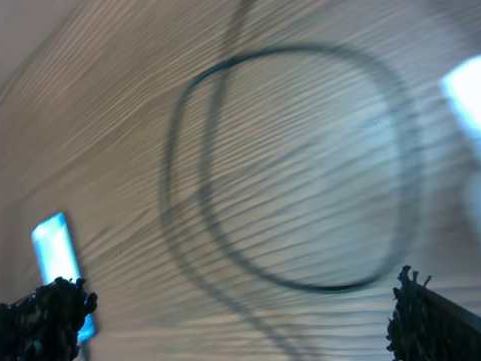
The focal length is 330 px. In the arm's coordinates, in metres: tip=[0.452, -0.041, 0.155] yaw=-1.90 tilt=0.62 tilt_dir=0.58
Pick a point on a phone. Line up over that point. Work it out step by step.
Phone: at (51, 235)
Spot straight below the gripper: (352, 214)
Offset right in the image ~ -0.372 m
Offset up in the image ~ -0.061 m
Image right, in the arm's axes = (cos(yaw), sin(yaw)) = (cos(-1.90), sin(-1.90)) = (-0.323, -0.946)
Image up, in the arm's axes = (-sin(yaw), cos(yaw)) = (0.946, -0.323)
Move = offset right * image right + offset up * image up = -0.372 * (-0.323, -0.946) + (-0.061) * (0.946, -0.323) = (0.062, 0.372) m
Target = tip + move = (0.452, -0.041) + (0.062, 0.372) = (0.514, 0.331) m
Length of the move = sqrt(0.062**2 + 0.372**2) = 0.377 m
Lined up already (within 0.02 m)? 0.377 >= 0.02, so no
